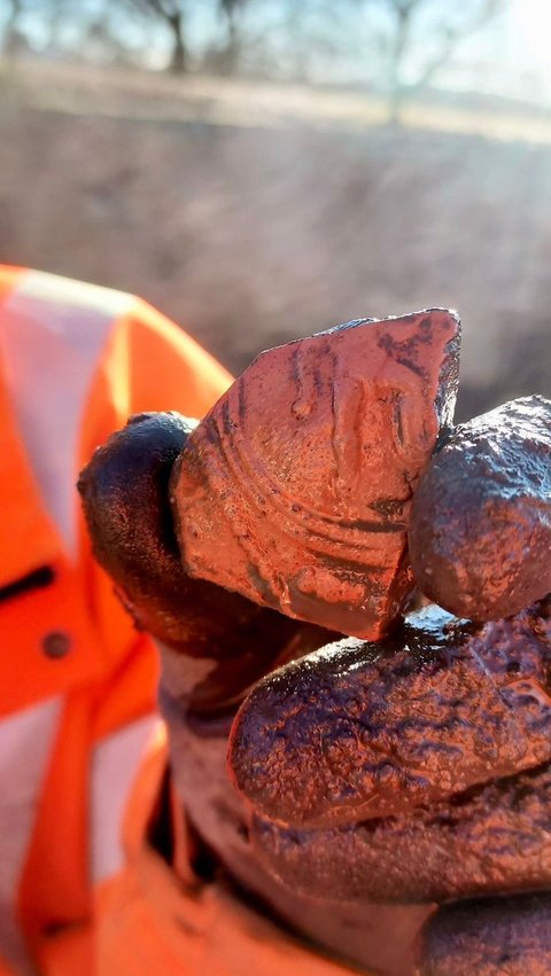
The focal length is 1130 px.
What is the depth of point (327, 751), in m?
0.186
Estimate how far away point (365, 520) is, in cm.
18.4
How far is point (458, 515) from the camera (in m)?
0.167
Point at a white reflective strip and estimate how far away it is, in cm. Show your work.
Position in the image: (115, 791)
Opposite edges: (95, 882), (132, 723)
Apparent size = sqrt((132 - 95)**2 + (882 - 723)**2) = 163 px
Real size ~ 4.9 cm
Distance = focal length * real size / apparent size = 1130 * 4.9 / 163 = 34.0 cm
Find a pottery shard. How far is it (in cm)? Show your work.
Position in the image: (319, 469)
Opposite edges: (246, 595), (416, 313)
Apparent size = sqrt((416 - 246)**2 + (595 - 313)**2) = 329 px
Real size ~ 5.4 cm
Distance = focal length * real size / apparent size = 1130 * 5.4 / 329 = 18.5 cm
